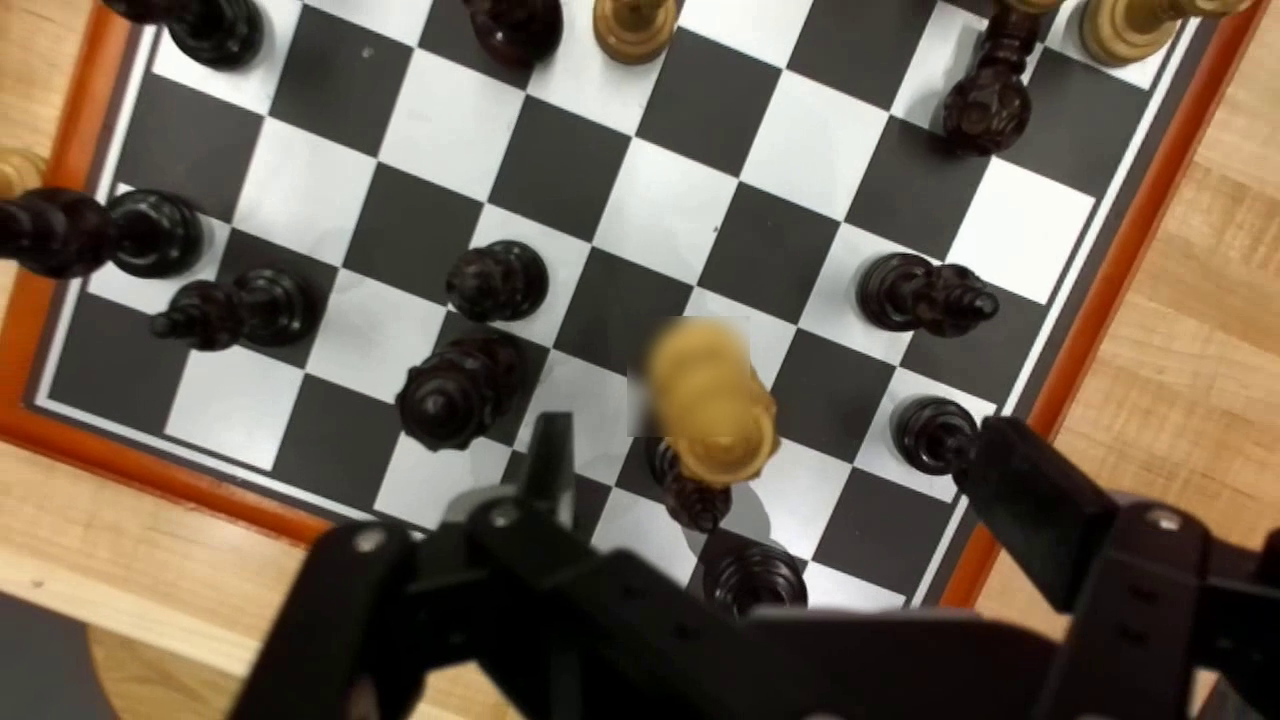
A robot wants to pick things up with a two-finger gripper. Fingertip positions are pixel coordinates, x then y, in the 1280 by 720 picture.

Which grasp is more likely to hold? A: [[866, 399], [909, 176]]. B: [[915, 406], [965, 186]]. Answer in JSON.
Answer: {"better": "B", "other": "slips"}

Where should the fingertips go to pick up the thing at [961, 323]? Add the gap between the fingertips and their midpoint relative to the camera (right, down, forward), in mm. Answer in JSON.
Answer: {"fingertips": [[924, 372], [954, 223]], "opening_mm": 46, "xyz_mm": [92, -19, 227]}

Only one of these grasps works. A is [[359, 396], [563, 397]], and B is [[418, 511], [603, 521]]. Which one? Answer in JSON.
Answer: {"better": "A", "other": "misses"}

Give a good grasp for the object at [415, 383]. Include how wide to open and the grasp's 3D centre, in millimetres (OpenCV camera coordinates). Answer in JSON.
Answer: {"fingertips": [[405, 328], [514, 449]], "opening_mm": 50, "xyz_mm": [-56, 9, 228]}

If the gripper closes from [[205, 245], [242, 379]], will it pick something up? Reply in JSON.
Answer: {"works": true}

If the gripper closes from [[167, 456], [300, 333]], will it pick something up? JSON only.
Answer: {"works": false, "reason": "slips"}

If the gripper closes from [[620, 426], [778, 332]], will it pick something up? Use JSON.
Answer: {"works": true}

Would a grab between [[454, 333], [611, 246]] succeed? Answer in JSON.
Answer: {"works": false, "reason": "misses"}

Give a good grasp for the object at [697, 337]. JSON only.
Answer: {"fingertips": [[622, 429], [797, 364]]}

